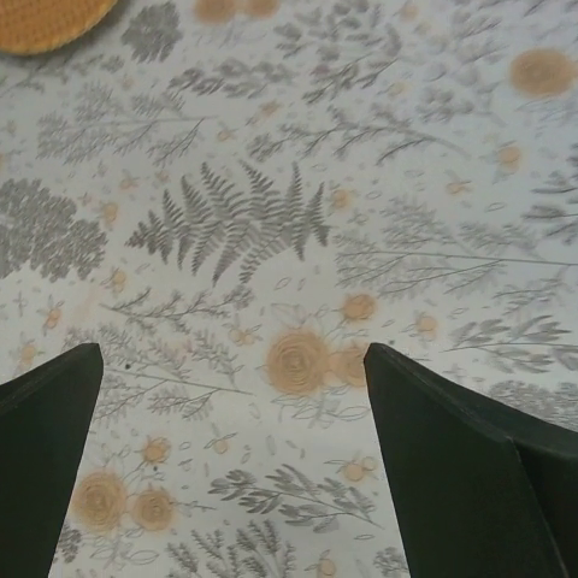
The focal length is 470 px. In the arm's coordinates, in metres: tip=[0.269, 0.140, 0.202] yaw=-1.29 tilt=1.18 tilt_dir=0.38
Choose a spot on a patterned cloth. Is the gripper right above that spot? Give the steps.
Patterned cloth: at (234, 193)
Where the gripper would land: (296, 399)
Error right in the image ≈ -0.042 m
Error up in the image ≈ 0.154 m
Image right, in the arm's axes = (cos(yaw), sin(yaw)) = (cos(-1.29), sin(-1.29)) = (0.277, -0.961)
Image up, in the arm's axes = (-sin(yaw), cos(yaw)) = (0.961, 0.277)
Move = error right * image right + error up * image up = -0.042 * (0.277, -0.961) + 0.154 * (0.961, 0.277) = (0.136, 0.083) m
Goal = tip + move = (0.269, 0.140) + (0.136, 0.083) = (0.405, 0.223) m
Distance to move = sqrt(0.136^2 + 0.083^2) = 0.159 m
Lined up (within 0.02 m)? 0.159 >= 0.02, so no
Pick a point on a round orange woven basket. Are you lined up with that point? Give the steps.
Round orange woven basket: at (17, 27)
Where the gripper would land: (296, 399)
Error right in the image ≈ -0.246 m
Error up in the image ≈ 0.341 m
Image right, in the arm's axes = (cos(yaw), sin(yaw)) = (cos(-1.29), sin(-1.29)) = (0.277, -0.961)
Image up, in the arm's axes = (-sin(yaw), cos(yaw)) = (0.961, 0.277)
Move = error right * image right + error up * image up = -0.246 * (0.277, -0.961) + 0.341 * (0.961, 0.277) = (0.260, 0.331) m
Goal = tip + move = (0.269, 0.140) + (0.260, 0.331) = (0.529, 0.471) m
Distance to move = sqrt(0.260^2 + 0.331^2) = 0.421 m
Lined up (within 0.02 m)? 0.421 >= 0.02, so no
